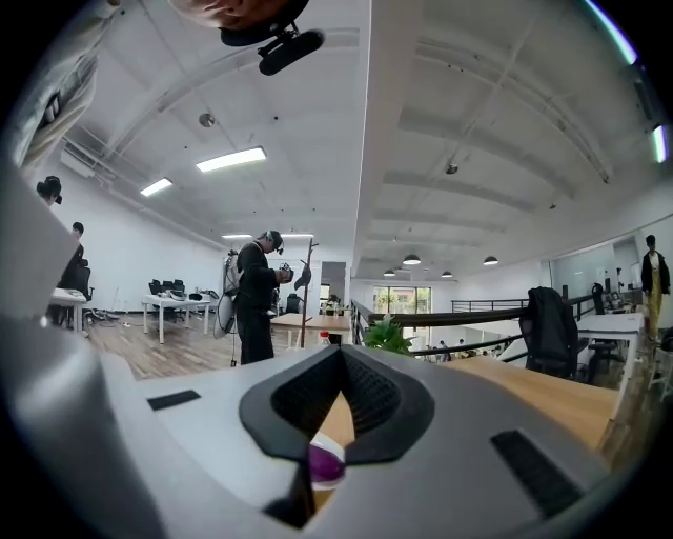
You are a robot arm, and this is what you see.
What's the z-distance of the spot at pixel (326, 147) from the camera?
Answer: 254.7 cm
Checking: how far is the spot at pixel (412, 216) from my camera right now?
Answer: 457.3 cm
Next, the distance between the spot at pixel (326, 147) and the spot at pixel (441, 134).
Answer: 200.1 cm
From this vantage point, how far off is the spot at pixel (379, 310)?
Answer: 628.8 cm
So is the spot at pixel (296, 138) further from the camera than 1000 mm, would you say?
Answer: yes
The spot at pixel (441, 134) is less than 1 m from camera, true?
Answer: no
